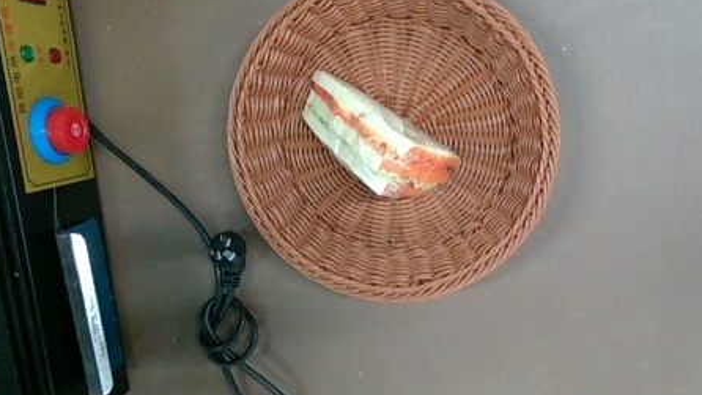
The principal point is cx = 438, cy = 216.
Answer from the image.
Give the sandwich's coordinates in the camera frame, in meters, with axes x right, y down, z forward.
-0.047, -0.061, 0.475
